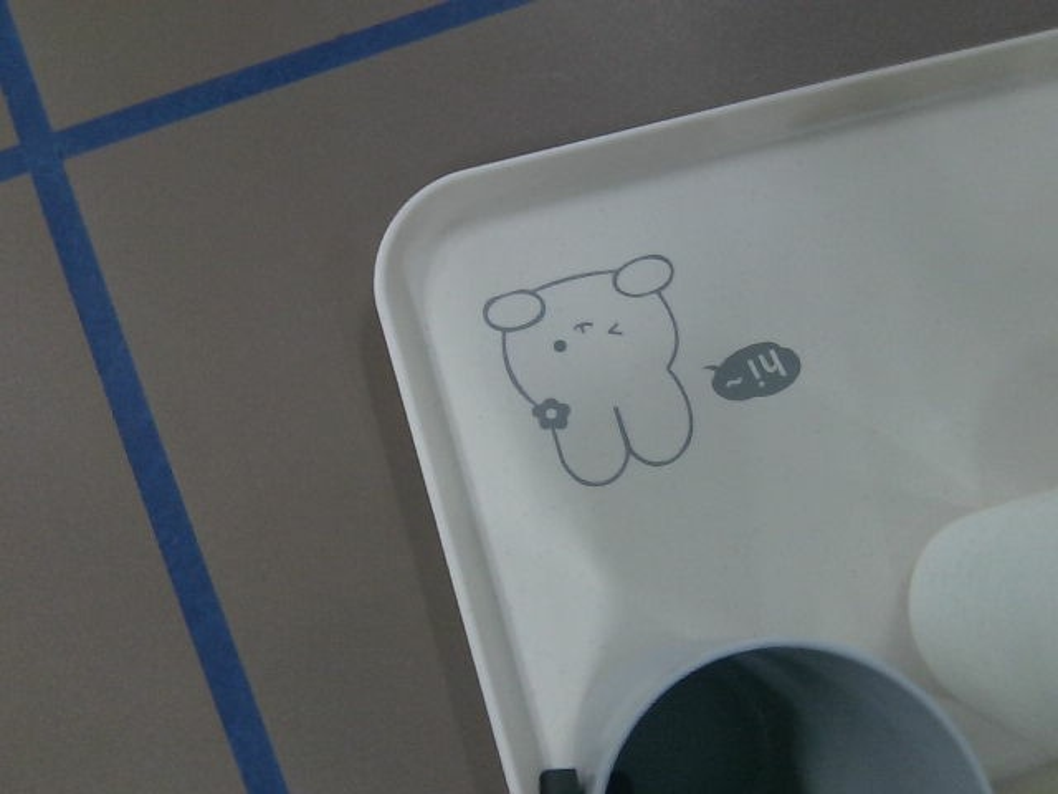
Q: Image-space vertical direction of the cup relative to the dark oval speech bubble: up or down?
A: down
Q: The dark oval speech bubble narrower than 30 mm? Return a boolean.
A: True
Q: If the camera stays put, does the cup need to go right or left to end up horizontally centred?
A: left
